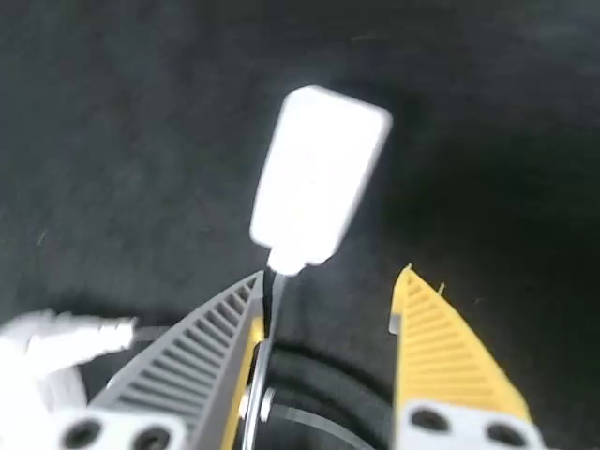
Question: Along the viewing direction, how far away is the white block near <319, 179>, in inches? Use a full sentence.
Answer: The estimated depth of the white block near <319, 179> from the camera is 5.0 in.

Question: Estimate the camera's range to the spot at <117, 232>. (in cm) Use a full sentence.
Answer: The spot at <117, 232> is at a depth of 18.2 cm.

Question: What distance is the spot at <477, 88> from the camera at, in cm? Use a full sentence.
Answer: The spot at <477, 88> sits 13.7 cm from the camera.

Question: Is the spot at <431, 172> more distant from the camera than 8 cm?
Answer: yes

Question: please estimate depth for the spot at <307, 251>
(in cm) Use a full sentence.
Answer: The distance between the lens and the spot at <307, 251> is 13.1 cm.

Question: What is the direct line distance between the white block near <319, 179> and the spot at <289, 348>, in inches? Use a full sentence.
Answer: As the crow flies, the white block near <319, 179> to the spot at <289, 348> is 3.0 in.

